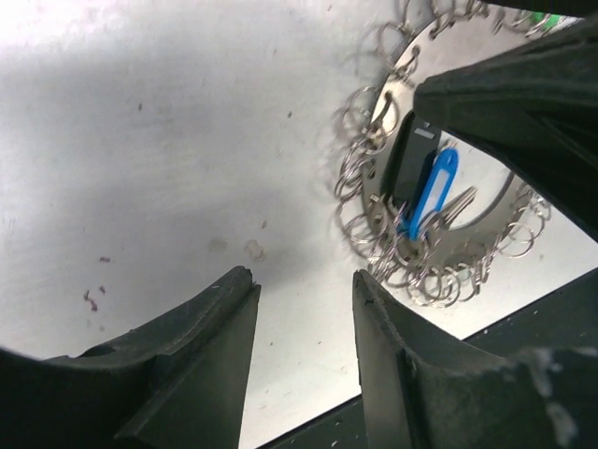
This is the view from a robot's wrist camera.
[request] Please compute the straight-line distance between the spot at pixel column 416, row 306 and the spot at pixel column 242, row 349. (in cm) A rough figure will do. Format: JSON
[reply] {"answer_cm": 13}
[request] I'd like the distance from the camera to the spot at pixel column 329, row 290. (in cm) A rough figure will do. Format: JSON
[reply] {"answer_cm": 20}
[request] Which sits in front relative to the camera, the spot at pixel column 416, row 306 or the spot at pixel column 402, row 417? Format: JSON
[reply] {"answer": "spot at pixel column 402, row 417"}
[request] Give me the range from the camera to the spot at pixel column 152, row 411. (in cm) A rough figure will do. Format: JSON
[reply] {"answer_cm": 6}
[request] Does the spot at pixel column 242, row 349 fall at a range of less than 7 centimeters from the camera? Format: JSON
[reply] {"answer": false}
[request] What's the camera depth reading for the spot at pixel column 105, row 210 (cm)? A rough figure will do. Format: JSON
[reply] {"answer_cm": 14}
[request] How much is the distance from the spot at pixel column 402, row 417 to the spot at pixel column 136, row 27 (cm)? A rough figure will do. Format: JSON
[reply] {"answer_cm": 13}
